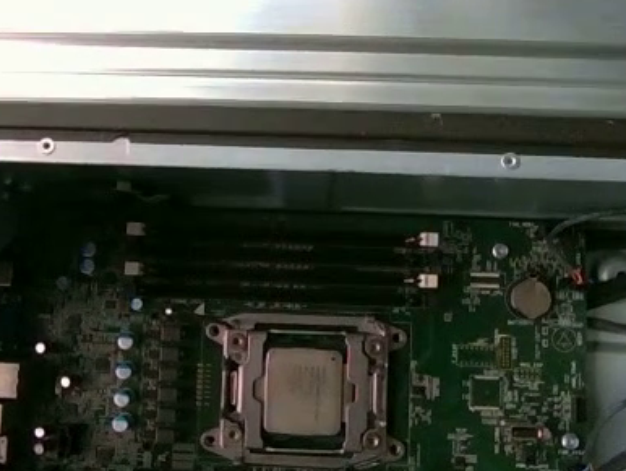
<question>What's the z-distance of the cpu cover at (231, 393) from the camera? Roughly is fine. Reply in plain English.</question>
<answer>About 33 centimetres from the camera.</answer>
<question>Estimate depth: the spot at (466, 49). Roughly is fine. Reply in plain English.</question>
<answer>Somewhere near 37 centimetres.</answer>
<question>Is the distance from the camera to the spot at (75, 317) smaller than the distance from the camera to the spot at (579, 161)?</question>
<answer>no</answer>
